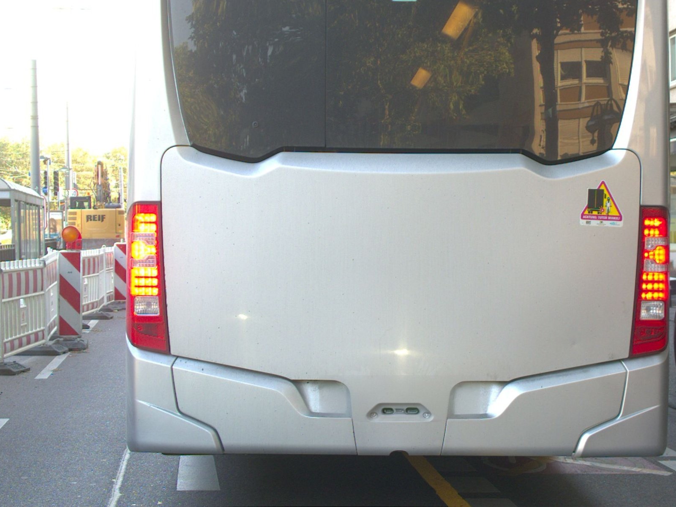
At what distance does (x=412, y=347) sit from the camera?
6462mm

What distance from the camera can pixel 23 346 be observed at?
49.3 ft

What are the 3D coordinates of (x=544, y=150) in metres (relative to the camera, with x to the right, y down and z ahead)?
(0.93, -0.46, 6.51)

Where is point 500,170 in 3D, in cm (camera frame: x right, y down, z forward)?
(72, -36, 644)

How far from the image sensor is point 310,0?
6461mm

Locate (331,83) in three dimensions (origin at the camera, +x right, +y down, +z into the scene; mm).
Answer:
(-30, -751, 6431)

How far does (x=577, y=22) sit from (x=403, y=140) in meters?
0.94

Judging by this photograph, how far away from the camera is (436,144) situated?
644cm

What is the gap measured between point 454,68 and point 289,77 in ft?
2.44

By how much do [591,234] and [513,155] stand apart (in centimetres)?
50

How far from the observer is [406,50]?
6.44m

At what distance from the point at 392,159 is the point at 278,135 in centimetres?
53

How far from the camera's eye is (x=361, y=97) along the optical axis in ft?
21.2

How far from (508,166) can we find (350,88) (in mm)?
783

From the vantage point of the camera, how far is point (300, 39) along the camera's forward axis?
6429mm

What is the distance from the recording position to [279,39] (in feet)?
21.1

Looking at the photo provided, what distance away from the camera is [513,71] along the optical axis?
254 inches

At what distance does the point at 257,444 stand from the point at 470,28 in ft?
6.81
